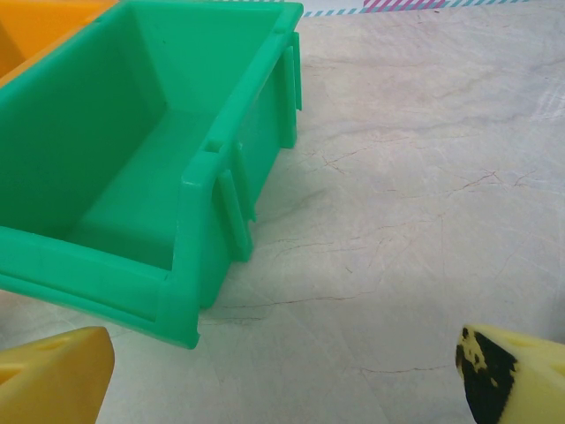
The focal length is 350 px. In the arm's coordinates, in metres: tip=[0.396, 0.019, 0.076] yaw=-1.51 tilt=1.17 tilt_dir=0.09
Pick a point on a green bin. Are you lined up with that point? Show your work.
Green bin: at (141, 159)
Going straight down, the gripper lands at: (295, 399)
Gap right in the image ~ -0.101 m
Gap up in the image ~ 0.148 m
Image right, in the arm's axes = (cos(yaw), sin(yaw)) = (cos(-1.51), sin(-1.51)) = (0.061, -0.998)
Image up, in the arm's axes = (-sin(yaw), cos(yaw)) = (0.998, 0.061)
Move = gap right * image right + gap up * image up = -0.101 * (0.061, -0.998) + 0.148 * (0.998, 0.061) = (0.142, 0.110) m
Target = tip + move = (0.396, 0.019) + (0.142, 0.110) = (0.538, 0.129) m
Distance to move = sqrt(0.142**2 + 0.110**2) = 0.180 m
Lined up (within 0.02 m)? 0.180 >= 0.02, so no
